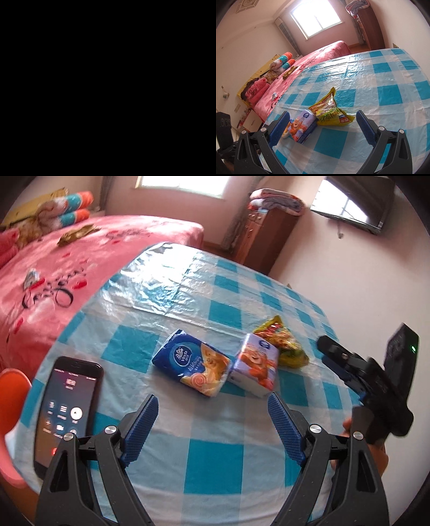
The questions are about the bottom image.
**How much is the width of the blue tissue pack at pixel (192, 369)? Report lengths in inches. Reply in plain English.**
The blue tissue pack at pixel (192, 369) is approximately 3.1 in in width.

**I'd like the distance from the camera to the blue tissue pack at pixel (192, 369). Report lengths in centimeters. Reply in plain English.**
The estimated depth of the blue tissue pack at pixel (192, 369) from the camera is 17.2 cm.

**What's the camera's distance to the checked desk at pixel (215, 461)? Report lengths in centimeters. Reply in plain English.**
The estimated depth of the checked desk at pixel (215, 461) from the camera is 13.2 cm.

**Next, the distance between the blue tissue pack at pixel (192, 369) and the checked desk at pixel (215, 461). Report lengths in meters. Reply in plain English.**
From the blue tissue pack at pixel (192, 369) to the checked desk at pixel (215, 461) it is 0.098 m.

